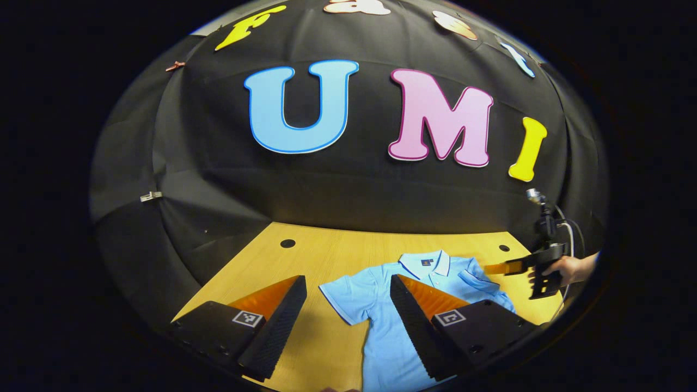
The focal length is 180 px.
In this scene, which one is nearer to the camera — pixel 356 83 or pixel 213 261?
pixel 356 83

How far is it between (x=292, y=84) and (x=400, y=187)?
1.515ft

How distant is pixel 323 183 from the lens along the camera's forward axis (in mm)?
513

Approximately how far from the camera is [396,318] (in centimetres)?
27.7

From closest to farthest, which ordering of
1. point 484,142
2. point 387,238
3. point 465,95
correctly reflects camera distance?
point 465,95 < point 484,142 < point 387,238

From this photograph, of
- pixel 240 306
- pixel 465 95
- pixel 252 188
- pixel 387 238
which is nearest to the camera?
pixel 240 306

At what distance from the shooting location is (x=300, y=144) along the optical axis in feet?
1.454

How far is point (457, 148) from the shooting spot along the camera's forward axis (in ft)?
1.410

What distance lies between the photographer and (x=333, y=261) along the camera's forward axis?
1.613 ft

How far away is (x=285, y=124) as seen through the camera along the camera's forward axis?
0.412 m

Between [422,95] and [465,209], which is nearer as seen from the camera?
[422,95]

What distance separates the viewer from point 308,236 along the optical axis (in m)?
0.616

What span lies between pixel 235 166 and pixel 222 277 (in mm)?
400

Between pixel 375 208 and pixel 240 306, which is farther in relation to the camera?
pixel 375 208

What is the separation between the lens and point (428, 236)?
2.084ft

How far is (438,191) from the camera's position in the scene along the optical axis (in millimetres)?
512

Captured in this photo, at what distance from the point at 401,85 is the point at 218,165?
0.643 metres

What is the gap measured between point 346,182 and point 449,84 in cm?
46.7

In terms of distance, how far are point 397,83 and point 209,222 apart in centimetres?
85.6

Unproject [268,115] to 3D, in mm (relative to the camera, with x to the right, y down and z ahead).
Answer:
(-233, -267, 397)

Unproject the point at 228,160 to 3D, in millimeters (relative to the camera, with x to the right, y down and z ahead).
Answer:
(-416, -151, 469)

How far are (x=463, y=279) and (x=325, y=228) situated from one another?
0.527 meters

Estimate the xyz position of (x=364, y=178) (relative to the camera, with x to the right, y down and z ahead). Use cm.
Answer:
(3.5, -7.0, 49.9)
